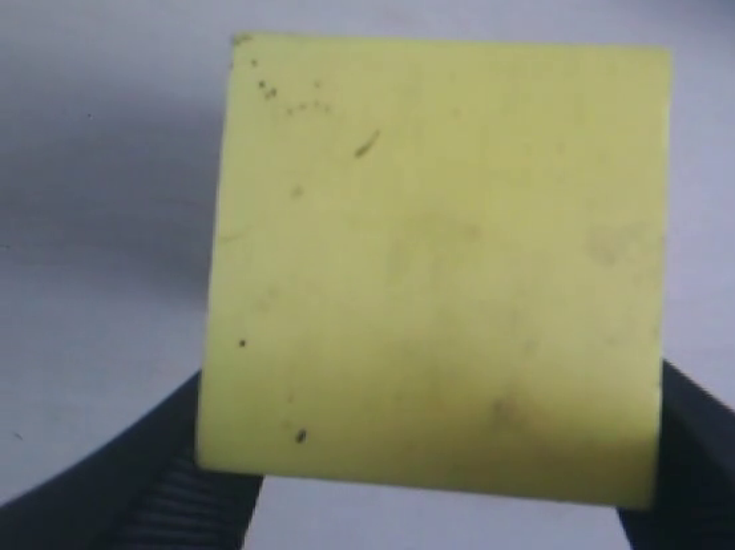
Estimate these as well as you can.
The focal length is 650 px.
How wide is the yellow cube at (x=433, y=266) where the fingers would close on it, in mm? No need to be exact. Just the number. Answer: 57
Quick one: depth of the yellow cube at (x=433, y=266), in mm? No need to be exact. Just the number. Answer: 83
